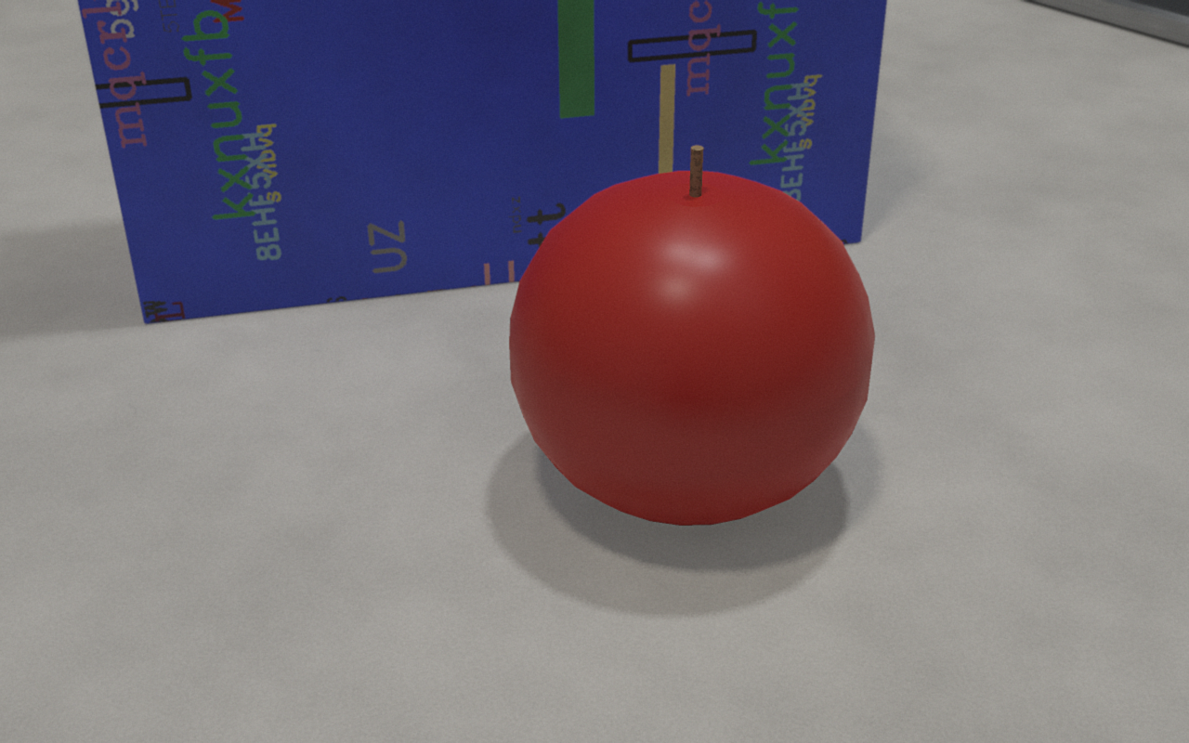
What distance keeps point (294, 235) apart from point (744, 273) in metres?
0.156

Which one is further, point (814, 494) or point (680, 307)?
point (814, 494)

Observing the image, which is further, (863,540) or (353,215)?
(353,215)

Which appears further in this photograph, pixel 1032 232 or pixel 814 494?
pixel 1032 232

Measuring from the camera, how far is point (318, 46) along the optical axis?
13.93 inches

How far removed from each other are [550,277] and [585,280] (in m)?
0.010

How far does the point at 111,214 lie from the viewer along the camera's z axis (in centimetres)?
44.2

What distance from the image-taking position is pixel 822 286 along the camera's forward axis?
0.907ft

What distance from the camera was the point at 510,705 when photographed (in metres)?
0.265

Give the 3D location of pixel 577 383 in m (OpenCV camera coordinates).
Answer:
(-0.003, 0.002, 0.275)

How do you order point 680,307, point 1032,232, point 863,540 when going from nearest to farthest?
point 680,307
point 863,540
point 1032,232

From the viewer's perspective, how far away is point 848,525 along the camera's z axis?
310 mm

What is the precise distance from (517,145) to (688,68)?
5.0cm

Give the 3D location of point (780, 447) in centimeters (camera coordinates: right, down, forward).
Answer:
(3.6, 1.5, 27.5)

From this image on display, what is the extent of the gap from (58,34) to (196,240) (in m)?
0.260

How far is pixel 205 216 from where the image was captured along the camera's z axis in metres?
0.371

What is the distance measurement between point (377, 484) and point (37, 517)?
7.5 cm

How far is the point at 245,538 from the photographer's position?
1.008ft

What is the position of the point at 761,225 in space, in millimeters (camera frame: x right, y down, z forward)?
(33, -29, 278)

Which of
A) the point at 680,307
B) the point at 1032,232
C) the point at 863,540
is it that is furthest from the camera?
the point at 1032,232

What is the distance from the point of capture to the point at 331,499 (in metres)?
0.319

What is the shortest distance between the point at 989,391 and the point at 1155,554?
0.067 metres

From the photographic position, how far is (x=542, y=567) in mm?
298
